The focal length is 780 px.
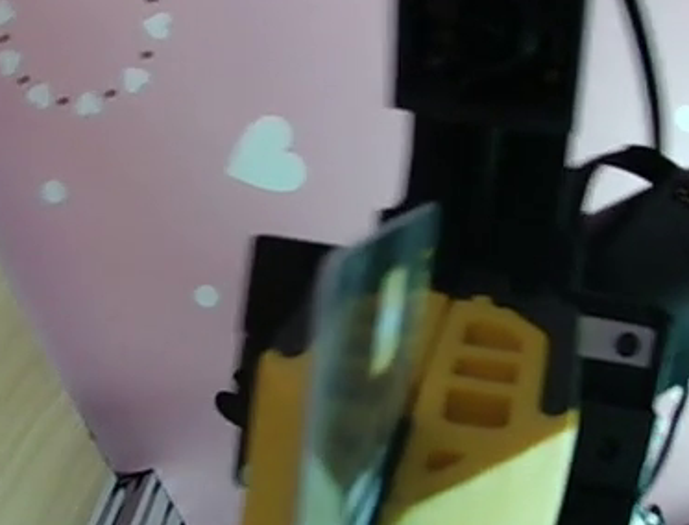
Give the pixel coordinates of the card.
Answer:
(355, 427)

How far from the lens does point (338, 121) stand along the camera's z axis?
0.66 metres

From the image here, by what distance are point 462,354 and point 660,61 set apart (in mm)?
599

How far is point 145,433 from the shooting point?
770mm

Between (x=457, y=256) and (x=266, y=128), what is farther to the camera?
(x=266, y=128)

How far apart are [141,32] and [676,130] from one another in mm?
484

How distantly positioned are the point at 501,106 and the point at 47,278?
63.8 centimetres

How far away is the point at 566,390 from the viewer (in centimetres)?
12.2

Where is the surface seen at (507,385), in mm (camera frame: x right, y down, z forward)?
(26, 20, 123)

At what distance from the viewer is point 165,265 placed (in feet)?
2.33

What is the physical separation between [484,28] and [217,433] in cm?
67.3

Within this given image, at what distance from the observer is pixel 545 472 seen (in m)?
0.11

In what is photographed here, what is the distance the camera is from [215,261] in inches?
27.85

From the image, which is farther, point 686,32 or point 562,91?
point 686,32

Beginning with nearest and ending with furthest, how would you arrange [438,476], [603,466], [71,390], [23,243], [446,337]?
1. [438,476]
2. [446,337]
3. [603,466]
4. [23,243]
5. [71,390]

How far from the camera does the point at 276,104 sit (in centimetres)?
65.9

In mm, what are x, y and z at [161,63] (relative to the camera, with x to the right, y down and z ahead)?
(-156, -173, 646)

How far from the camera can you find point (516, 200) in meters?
0.18
